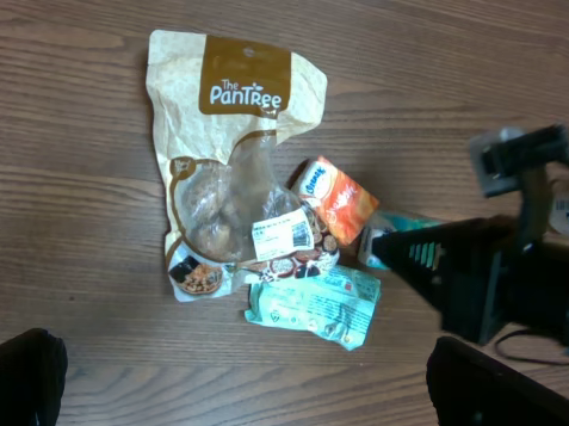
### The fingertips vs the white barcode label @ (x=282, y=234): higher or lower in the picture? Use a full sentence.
In the picture, the fingertips appear lower than the white barcode label @ (x=282, y=234).

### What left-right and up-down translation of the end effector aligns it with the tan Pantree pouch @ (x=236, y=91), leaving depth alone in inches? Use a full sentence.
In the plane normal to the approach direction, the tool must move to align with the tan Pantree pouch by 0.2 in left and 1.1 in up.

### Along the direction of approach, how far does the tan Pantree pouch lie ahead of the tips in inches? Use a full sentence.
The approach depth from the fingertips to the tan Pantree pouch is about 8.9 in.

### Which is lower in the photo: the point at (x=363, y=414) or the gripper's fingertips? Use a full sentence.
The point at (x=363, y=414) is lower in the photo.

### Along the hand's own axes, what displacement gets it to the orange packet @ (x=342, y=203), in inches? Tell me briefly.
You'd move 3.6 in right, 2.8 in down and 9.8 in forward.

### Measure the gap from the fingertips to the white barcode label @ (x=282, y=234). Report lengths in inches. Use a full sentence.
Right now, the white barcode label @ (x=282, y=234) is 8.5 in from the gripper tips.

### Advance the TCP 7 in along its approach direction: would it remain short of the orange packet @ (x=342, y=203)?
Yes.

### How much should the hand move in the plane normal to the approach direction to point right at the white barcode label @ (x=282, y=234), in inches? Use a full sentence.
It's 1.3 in right and 3.0 in down in the gripper's frame.

